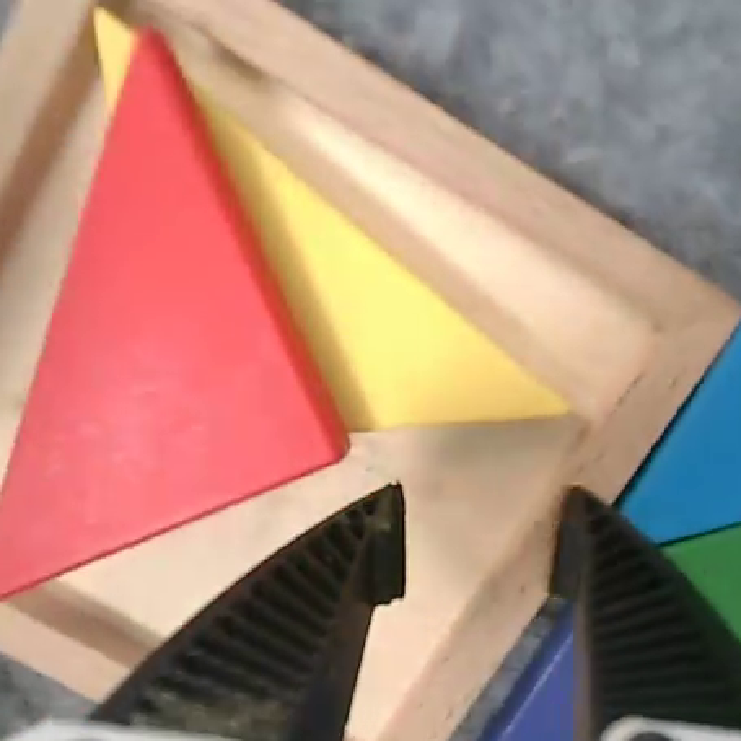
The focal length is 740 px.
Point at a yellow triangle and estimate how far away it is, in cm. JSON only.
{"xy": [404, 362], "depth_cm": 12.5}
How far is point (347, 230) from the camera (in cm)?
12.1
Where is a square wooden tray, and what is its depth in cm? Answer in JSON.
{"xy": [618, 326], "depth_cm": 12.1}
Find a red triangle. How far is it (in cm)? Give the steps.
Pixel: (179, 403)
Edge pixels: (52, 315), (327, 396)
Apparent size = √((327 − 52)² + (396 − 315)²) = 287 px
True size ≈ 4.7 cm
Depth = focal length × true size ÷ apparent size = 740 × 4.7 ÷ 287 = 12.1 cm
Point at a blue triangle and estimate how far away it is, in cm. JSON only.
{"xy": [712, 473], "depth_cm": 12.5}
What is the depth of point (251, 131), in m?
0.12
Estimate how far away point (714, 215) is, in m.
0.12
